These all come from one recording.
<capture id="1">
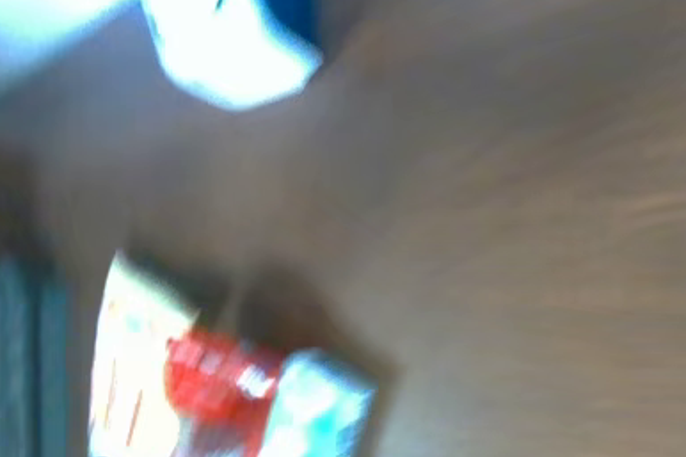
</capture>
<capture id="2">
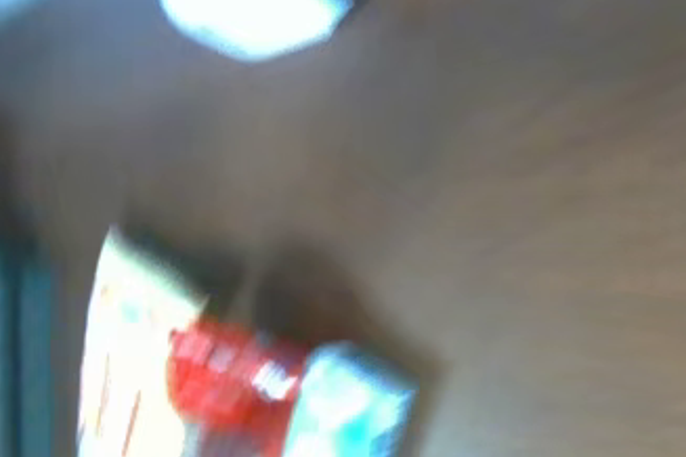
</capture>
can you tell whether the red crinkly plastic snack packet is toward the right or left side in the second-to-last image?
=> Left.
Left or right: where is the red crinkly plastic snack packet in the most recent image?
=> Left.
